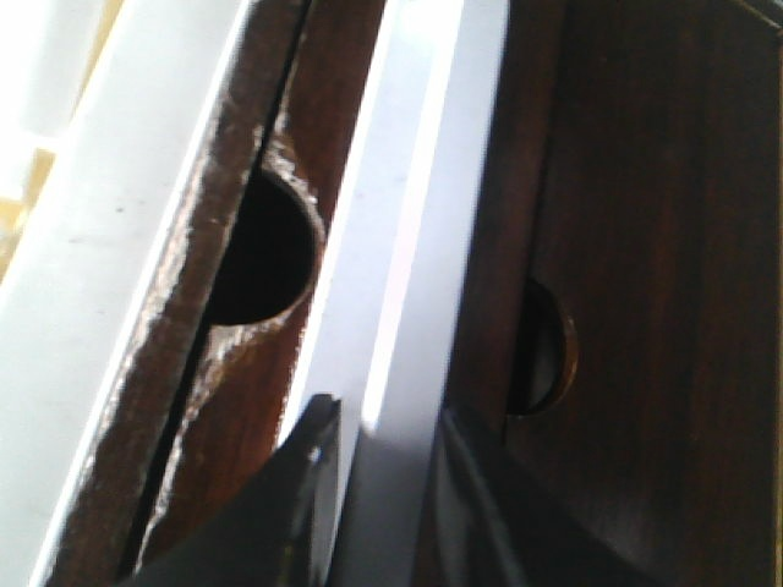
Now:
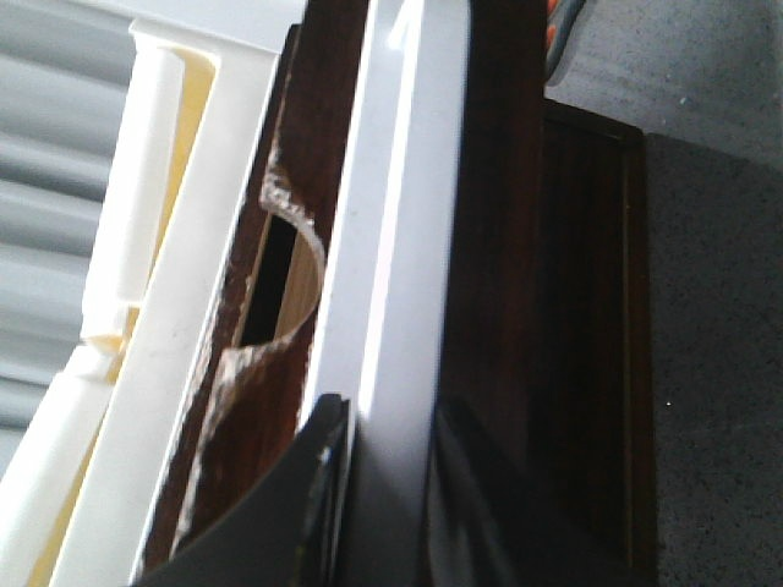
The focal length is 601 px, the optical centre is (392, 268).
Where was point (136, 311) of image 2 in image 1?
[49, 158]
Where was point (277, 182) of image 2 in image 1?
moved
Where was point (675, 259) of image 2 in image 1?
out of view
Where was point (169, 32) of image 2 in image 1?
out of view
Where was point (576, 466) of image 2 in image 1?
[714, 479]
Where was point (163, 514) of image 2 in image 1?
[78, 530]
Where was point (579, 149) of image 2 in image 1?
[733, 30]
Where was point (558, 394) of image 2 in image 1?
[696, 373]
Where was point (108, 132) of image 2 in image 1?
out of view
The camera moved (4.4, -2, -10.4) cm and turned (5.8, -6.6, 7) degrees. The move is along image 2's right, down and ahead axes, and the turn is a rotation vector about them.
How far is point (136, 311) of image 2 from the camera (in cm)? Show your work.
Match in image 1: (49, 158)
Lens distortion: small
Corrected for the turn = (49, 158) rotated by (-5.8, 6.6, -7) degrees = (132, 260)
Disparity in y = 260 - 311 = -51 px
Pixels from centre = 260 - 268 = -8 px
Depth = (focal length · move down - pixels from centre · move ahead) / disparity = (601 · (-2) - (-8) · (-10.4)) / (-51) = (-1202 - 83.2) / (-51) = -1285.2 / (-51) = 25.2 cm
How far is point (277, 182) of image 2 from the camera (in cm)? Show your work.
Match in image 1: it moved, so can't triangulate
Estimated depth ≈ 16.0 cm
